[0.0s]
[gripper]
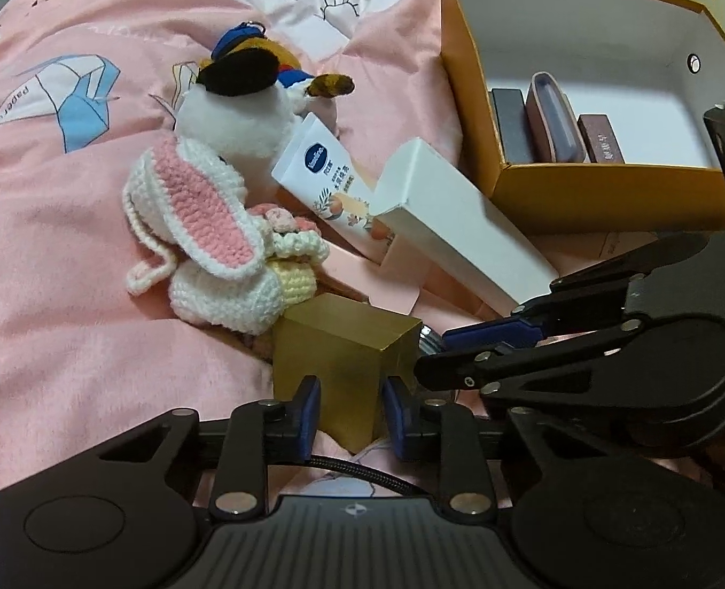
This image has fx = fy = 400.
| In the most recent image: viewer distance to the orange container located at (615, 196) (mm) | 225 |
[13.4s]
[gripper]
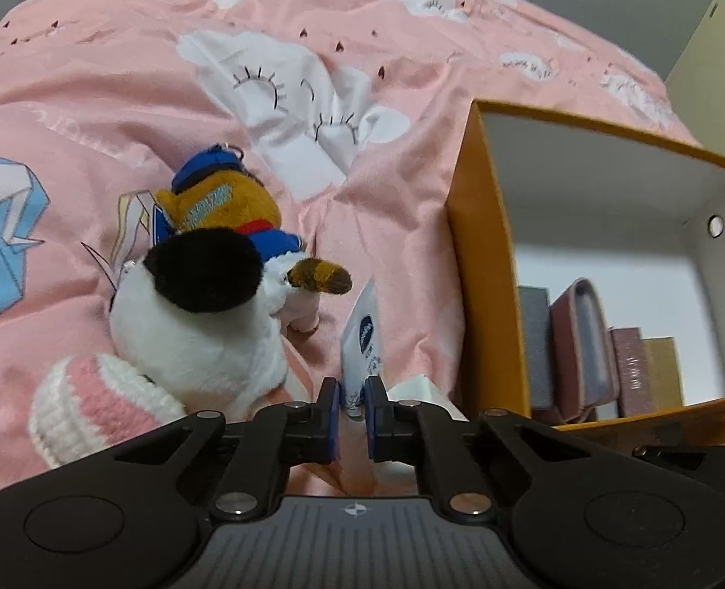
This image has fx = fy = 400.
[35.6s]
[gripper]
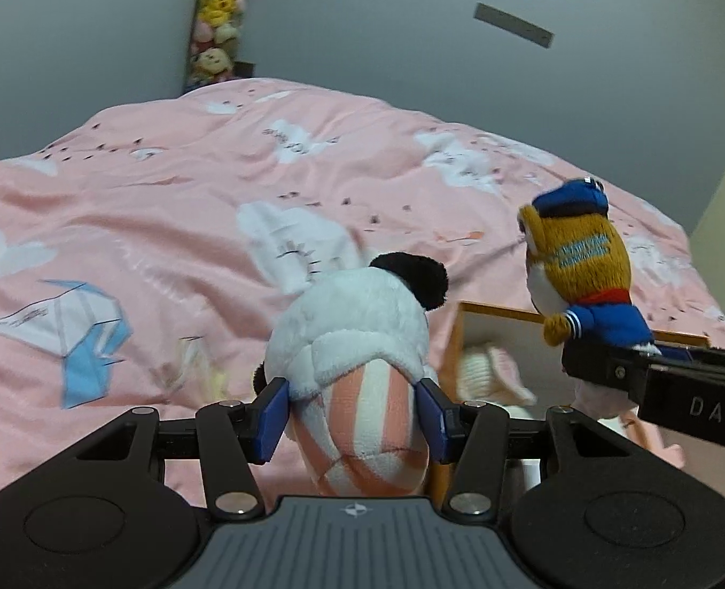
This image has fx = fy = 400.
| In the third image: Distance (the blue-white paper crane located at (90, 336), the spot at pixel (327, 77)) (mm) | 2087 |
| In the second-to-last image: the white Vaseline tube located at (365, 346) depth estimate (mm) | 143 |
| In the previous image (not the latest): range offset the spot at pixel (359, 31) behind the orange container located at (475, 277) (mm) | 204 |
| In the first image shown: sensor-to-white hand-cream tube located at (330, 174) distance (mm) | 233 |
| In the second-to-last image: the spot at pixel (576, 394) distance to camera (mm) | 184 |
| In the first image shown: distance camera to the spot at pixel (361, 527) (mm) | 55 |
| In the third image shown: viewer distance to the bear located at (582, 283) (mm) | 173 |
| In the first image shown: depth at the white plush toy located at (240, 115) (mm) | 190 |
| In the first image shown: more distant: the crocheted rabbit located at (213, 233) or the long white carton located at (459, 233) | long white carton |
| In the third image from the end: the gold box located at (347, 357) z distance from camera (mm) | 161 |
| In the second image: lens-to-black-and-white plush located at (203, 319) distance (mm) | 140 |
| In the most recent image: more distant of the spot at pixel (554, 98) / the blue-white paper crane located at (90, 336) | spot at pixel (554, 98) |
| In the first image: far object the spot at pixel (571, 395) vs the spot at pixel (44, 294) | spot at pixel (44, 294) |
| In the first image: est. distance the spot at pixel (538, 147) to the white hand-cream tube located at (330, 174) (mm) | 138 |
